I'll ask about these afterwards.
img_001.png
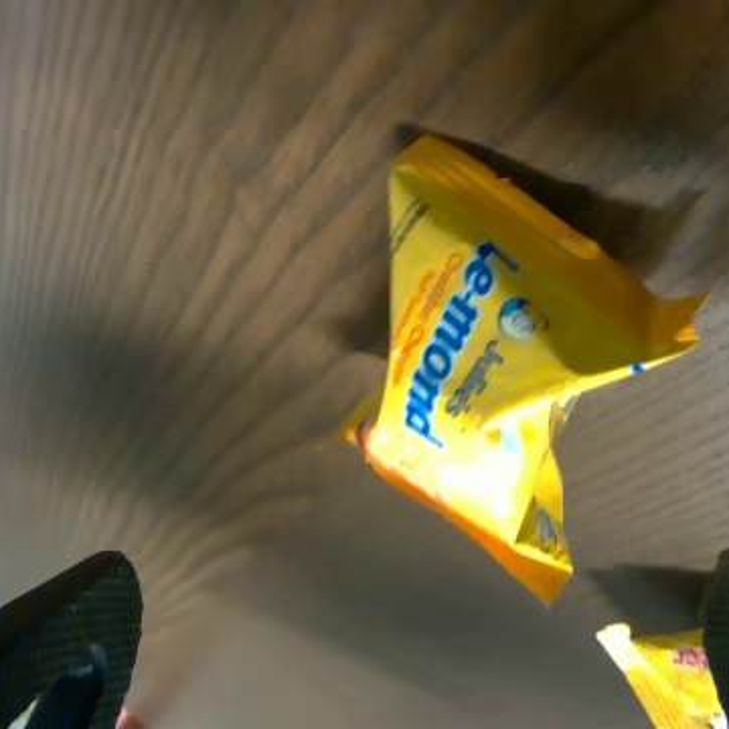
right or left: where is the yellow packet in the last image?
Right
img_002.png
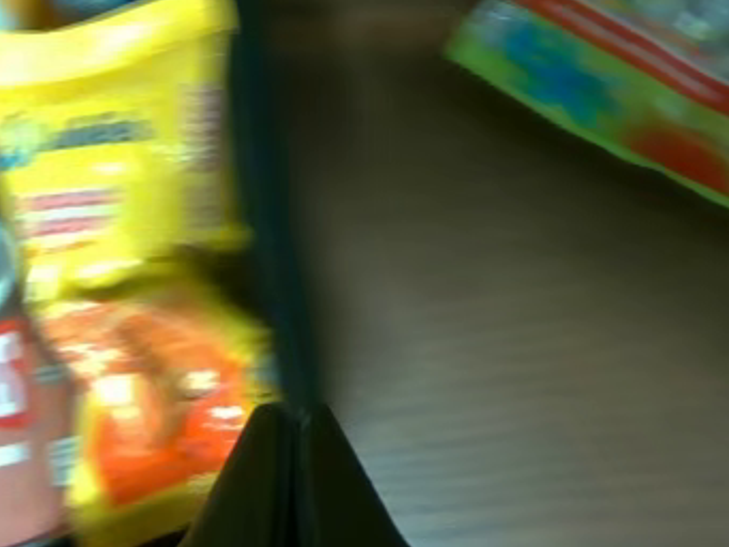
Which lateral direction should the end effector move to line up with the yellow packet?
Left
